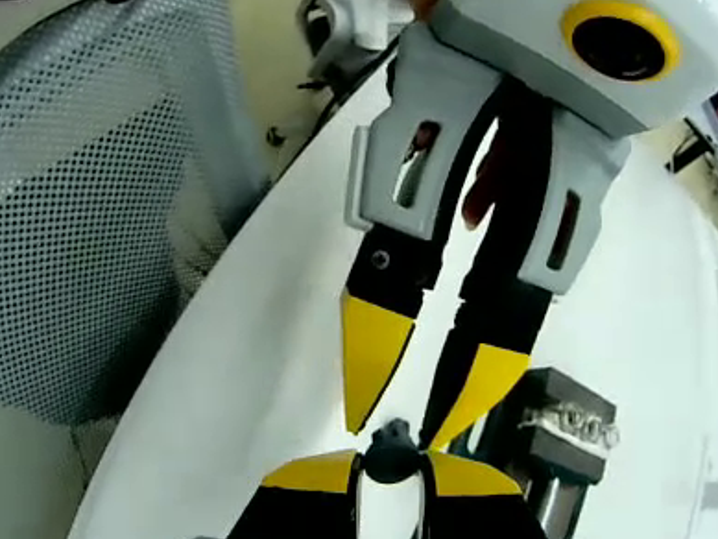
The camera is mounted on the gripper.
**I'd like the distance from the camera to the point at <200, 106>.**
approximately 195 mm

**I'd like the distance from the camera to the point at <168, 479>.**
approximately 172 mm

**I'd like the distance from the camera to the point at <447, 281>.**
approximately 276 mm

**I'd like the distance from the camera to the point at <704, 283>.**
approximately 440 mm

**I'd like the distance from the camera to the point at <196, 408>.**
approximately 194 mm

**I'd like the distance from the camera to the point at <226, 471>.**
approximately 184 mm

